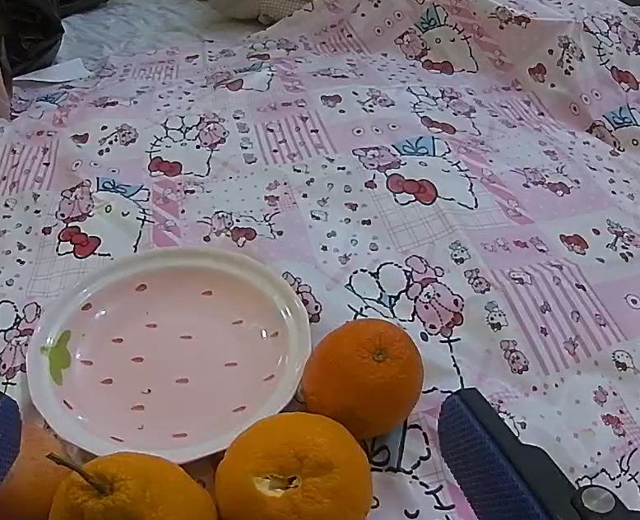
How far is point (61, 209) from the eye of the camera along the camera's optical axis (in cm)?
48.2

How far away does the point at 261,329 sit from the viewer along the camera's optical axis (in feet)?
1.228

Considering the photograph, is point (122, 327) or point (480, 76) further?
point (480, 76)

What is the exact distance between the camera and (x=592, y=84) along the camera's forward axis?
0.604 m

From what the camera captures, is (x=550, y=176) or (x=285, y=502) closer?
(x=285, y=502)

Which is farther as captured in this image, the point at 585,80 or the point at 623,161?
the point at 585,80

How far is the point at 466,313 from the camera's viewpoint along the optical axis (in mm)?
377

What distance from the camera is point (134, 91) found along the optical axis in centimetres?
70.3

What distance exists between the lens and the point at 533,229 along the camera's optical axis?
444 mm

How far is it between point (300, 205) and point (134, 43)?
72.9 cm

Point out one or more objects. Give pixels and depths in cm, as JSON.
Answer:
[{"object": "patterned bedspread", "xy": [539, 197], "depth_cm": 48.1}, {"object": "pink plate", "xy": [169, 345], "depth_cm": 36.2}]

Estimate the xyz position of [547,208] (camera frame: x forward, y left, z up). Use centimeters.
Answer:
(46.7, -22.8, 4.9)

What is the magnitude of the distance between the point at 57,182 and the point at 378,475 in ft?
1.506

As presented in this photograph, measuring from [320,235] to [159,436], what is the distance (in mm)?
233

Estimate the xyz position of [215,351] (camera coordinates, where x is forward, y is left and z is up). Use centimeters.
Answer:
(36.2, 7.5, -6.7)

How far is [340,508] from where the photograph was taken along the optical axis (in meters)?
0.223

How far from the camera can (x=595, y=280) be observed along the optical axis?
0.384m

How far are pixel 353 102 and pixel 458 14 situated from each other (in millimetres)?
271
